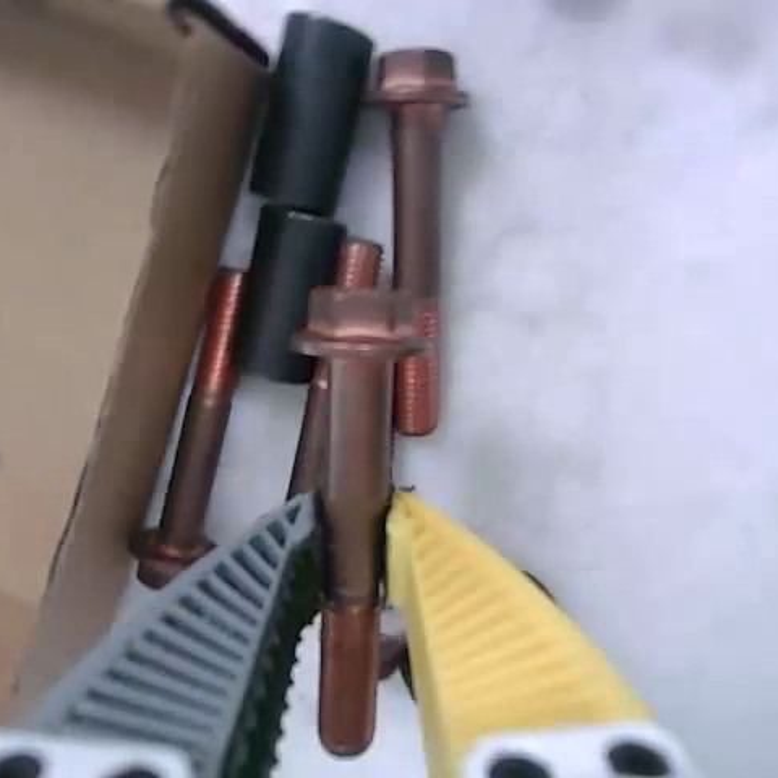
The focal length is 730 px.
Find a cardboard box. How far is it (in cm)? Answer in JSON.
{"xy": [21, 349], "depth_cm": 18.3}
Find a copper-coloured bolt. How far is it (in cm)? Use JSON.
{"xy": [360, 255], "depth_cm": 15.2}
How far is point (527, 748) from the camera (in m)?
0.076
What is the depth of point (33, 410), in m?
0.186
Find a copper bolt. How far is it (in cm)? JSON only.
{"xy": [417, 89], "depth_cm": 14.1}
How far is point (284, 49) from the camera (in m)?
0.147
